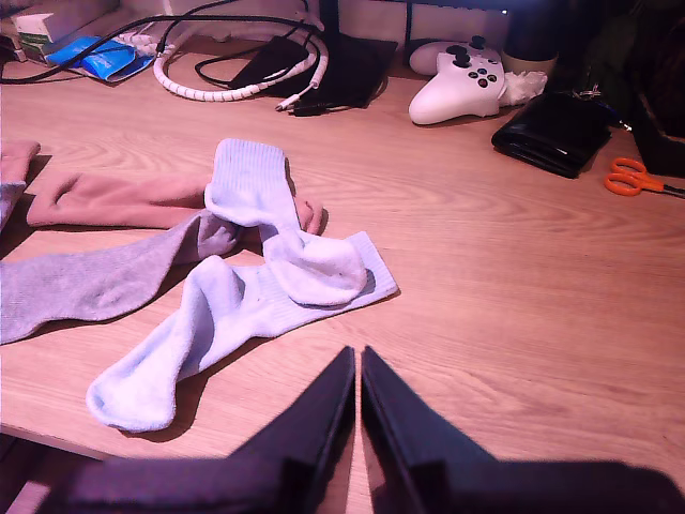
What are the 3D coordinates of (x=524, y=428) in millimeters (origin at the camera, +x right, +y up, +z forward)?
(107, -103, 298)

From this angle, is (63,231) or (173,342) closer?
(173,342)

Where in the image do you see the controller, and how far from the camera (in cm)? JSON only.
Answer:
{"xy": [455, 87], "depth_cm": 52.3}

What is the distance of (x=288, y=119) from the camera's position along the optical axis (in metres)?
0.563

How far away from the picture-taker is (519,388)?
0.317 metres

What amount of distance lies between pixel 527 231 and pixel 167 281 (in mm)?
304

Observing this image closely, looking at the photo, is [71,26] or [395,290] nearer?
[395,290]

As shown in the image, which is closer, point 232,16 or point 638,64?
point 638,64

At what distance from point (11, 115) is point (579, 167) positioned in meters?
0.645

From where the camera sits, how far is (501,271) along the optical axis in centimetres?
38.8

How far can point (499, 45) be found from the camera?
0.624m

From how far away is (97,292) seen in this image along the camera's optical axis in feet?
1.228

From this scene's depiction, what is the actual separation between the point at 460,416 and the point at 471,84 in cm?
36.6

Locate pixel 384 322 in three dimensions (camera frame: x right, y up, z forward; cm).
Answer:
(2.6, -4.7, 35.6)

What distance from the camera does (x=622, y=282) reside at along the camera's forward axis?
0.377 m

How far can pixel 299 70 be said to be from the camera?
1.988 ft

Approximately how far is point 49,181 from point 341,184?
27.5 cm

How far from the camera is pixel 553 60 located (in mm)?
559

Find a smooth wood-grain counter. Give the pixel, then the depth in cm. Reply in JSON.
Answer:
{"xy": [514, 278], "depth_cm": 38.2}
